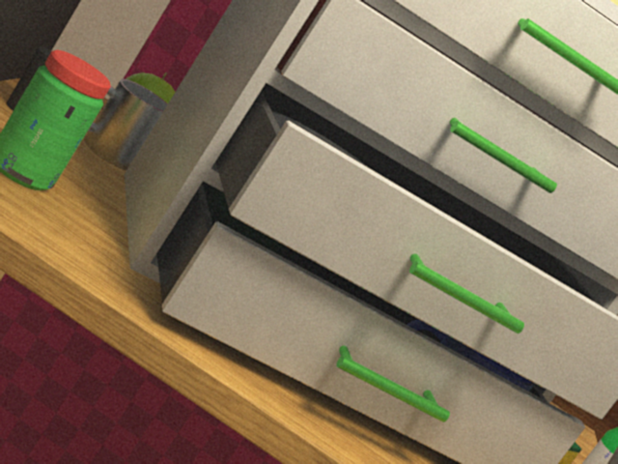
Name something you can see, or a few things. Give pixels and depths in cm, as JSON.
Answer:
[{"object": "jar", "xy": [51, 120], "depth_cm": 103.3}]

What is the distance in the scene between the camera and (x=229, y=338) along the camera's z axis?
972mm

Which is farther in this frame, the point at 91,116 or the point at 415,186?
the point at 415,186

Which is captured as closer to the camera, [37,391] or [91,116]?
[91,116]

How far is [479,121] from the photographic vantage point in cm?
102.7

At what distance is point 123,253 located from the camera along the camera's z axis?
105.8cm

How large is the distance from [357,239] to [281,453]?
0.181 metres

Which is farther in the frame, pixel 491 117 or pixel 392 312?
pixel 392 312

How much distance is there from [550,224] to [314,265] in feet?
0.900

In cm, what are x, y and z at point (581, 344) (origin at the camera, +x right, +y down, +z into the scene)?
(23.3, 9.6, 101.7)

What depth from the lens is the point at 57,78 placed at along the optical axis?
3.379ft

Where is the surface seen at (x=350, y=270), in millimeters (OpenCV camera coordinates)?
(33, 31, 955)

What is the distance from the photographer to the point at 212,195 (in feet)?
3.924

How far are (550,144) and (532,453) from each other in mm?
276

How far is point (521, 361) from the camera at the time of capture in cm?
101.3

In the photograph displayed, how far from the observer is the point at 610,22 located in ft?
3.325

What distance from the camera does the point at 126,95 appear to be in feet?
4.123

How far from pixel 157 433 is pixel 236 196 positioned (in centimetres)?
108.2
